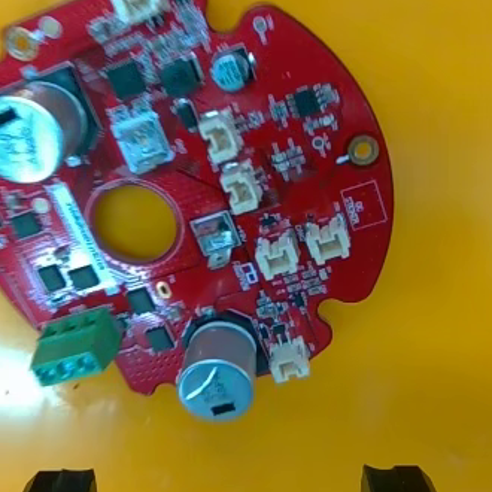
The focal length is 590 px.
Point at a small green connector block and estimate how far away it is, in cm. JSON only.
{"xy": [94, 339], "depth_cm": 12.4}
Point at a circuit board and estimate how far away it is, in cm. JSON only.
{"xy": [273, 176], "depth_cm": 11.7}
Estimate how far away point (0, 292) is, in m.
0.14
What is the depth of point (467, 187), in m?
0.13
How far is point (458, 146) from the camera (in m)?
0.13
